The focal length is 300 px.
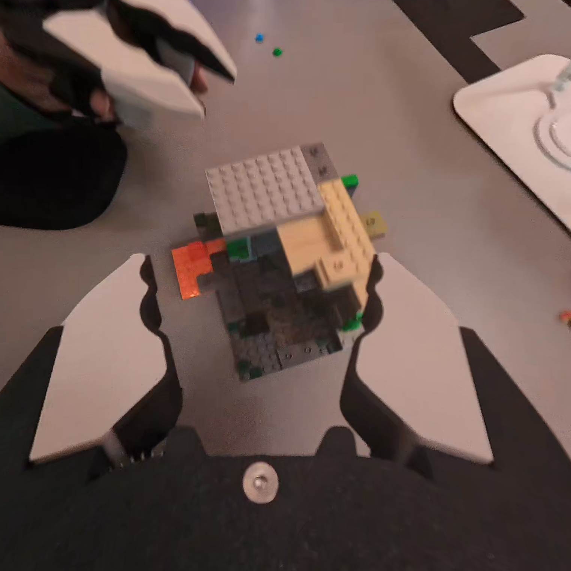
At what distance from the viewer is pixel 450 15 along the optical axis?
0.388 meters

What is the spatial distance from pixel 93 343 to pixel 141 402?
25mm

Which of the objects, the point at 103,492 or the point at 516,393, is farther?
the point at 516,393

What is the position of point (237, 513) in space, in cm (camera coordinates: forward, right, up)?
(4.8, -0.8, -3.4)

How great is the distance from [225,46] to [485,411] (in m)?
0.445

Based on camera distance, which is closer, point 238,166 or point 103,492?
point 103,492

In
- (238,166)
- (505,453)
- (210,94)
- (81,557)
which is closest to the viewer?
(81,557)

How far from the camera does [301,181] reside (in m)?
0.188

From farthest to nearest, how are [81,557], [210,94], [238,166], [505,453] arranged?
[210,94] > [238,166] > [505,453] > [81,557]

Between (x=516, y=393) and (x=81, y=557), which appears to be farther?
(x=516, y=393)

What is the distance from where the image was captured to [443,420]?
0.221 ft

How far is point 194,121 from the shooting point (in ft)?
1.036

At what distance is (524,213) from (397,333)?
0.305 meters

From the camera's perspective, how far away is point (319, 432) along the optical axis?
0.235 metres

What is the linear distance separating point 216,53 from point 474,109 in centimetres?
30.2

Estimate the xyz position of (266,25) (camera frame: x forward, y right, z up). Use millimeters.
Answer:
(366, -26, 333)

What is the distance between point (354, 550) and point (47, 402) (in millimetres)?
65

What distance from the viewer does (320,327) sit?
0.258 meters

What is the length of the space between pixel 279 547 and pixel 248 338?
0.688 feet

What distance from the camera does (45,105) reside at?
0.213 m

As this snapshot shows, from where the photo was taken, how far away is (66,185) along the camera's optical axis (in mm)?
261

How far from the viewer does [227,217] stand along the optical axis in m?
0.176

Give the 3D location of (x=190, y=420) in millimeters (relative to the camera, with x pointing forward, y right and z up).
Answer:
(230, -74, -102)
